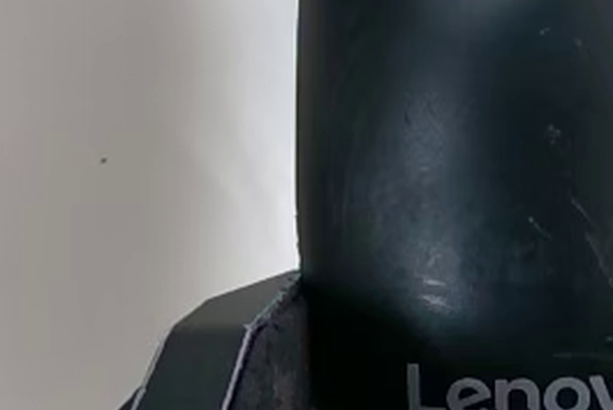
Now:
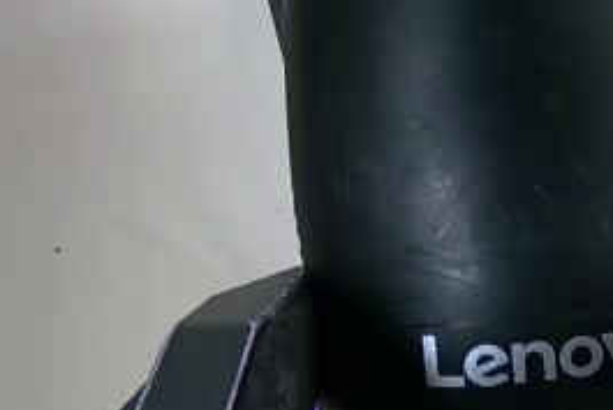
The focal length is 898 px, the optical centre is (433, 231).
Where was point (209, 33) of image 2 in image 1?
out of view
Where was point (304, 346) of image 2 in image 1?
on the gripper
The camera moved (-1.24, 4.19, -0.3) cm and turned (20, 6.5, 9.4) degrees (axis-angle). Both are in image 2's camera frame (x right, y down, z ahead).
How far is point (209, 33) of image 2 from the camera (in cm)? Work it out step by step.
Match in image 1: out of view, so can't triangulate
Estimated depth ≈ 14.4 cm
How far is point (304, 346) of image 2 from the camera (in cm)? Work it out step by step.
Match in image 1: it moves with the camera, so can't triangulate
Estimated depth ≈ 9.2 cm
